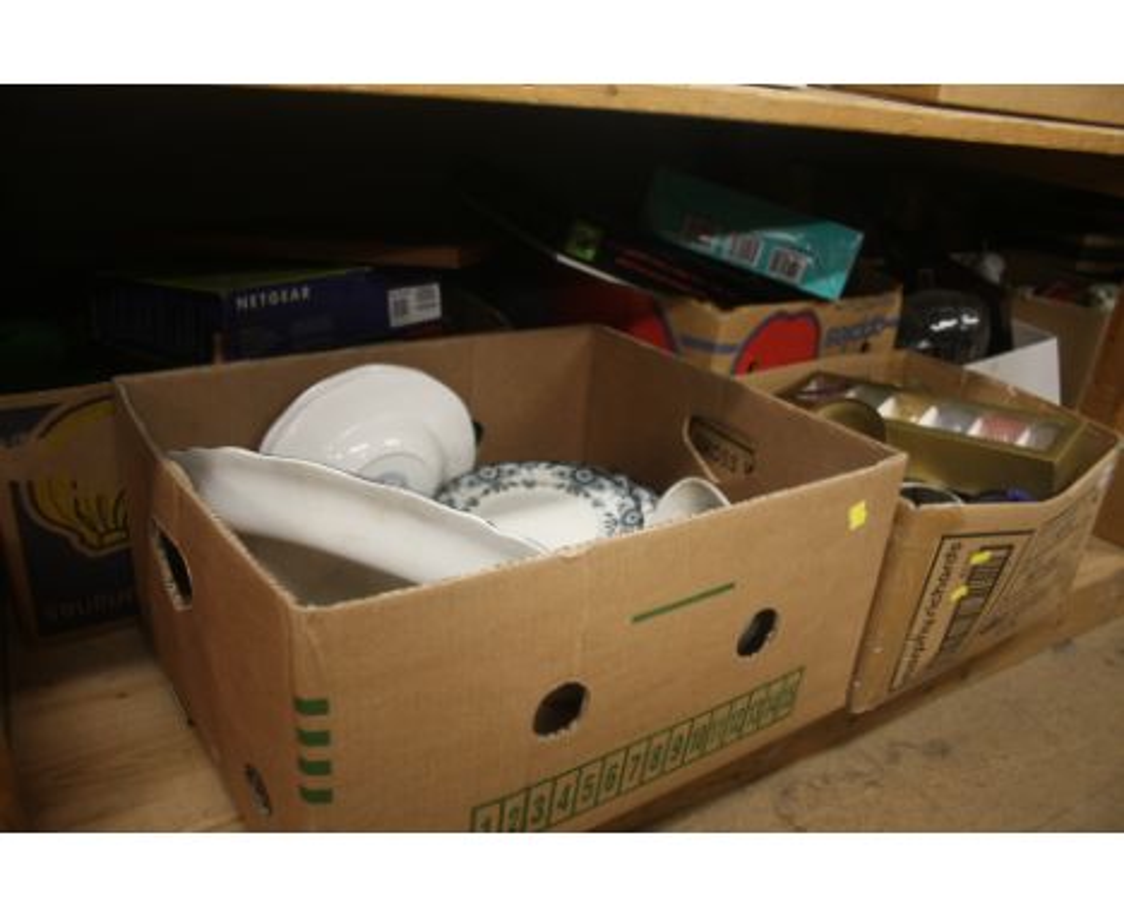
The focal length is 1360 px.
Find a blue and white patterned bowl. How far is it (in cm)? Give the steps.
Pixel: (551, 500)
Endpoints: (438, 493), (654, 507)
Size in pixels = √((654 - 438)² + (507 - 493)²) = 216 px
Real size ≈ 20.8 cm
Distance = focal length × real size / size in pixels = 1360 × 20.8 / 216 = 131.0 cm
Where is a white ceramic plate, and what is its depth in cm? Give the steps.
Pixel: (347, 514)
Endpoints: (169, 457), (539, 553)
Size in pixels = √((539 - 169)² + (553 - 457)²) = 382 px
Real size ≈ 28.5 cm
Distance = focal length × real size / size in pixels = 1360 × 28.5 / 382 = 101.5 cm
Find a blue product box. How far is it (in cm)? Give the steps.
Pixel: (262, 310)
Endpoints: (94, 320), (440, 301)
Size in pixels = √((440 - 94)² + (320 - 301)²) = 347 px
Real size ≈ 32.2 cm
Distance = focal length × real size / size in pixels = 1360 × 32.2 / 347 = 126.2 cm
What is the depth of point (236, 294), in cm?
123.4
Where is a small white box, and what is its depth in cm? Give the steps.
Pixel: (1026, 363)
Endpoints: (969, 363), (1060, 375)
Size in pixels = √((1060 - 969)² + (375 - 363)²) = 92 px
Real size ≈ 11.0 cm
Distance = focal length × real size / size in pixels = 1360 × 11.0 / 92 = 162.6 cm
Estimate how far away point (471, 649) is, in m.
0.92
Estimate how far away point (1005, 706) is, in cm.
135.1
